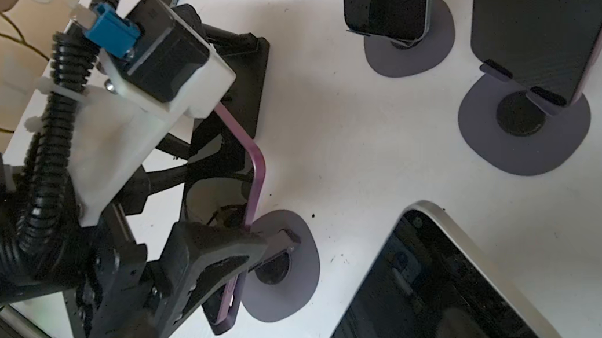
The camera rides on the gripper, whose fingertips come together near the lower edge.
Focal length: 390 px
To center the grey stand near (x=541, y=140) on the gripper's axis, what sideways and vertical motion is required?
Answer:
17.8 cm to the right / 5.6 cm down
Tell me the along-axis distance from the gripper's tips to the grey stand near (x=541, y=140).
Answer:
18.4 cm
